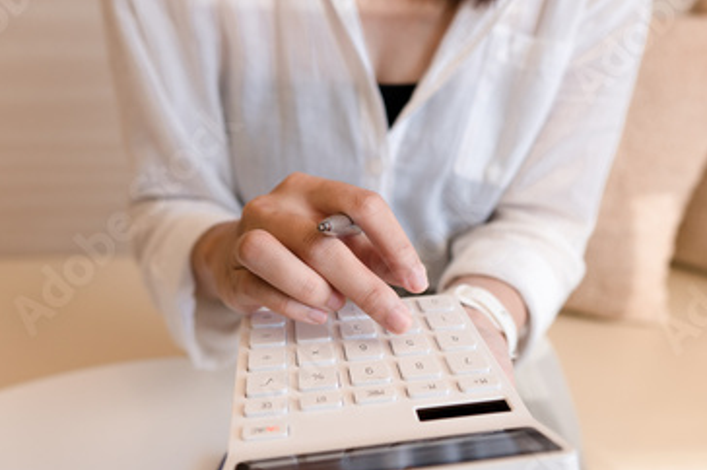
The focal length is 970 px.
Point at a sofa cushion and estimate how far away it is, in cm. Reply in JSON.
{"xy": [661, 164], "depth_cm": 95.4}
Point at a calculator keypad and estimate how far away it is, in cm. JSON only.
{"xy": [356, 364], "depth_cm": 47.6}
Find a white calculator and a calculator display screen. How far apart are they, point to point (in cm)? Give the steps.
White calculator: pixel (375, 420), depth ≈ 43.6 cm
Calculator display screen: pixel (391, 459), depth ≈ 40.8 cm
Gap in the image plane ≈ 1.5 cm
Depth gap = 43.6 − 40.8 = 2.8 cm
Total distance = √(gap in the image plane² + depth gap²) = √(1.5² + 2.8²) = 3.2 cm
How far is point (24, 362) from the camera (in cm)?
89.0
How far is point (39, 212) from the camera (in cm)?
116.3
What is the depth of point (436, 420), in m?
0.435
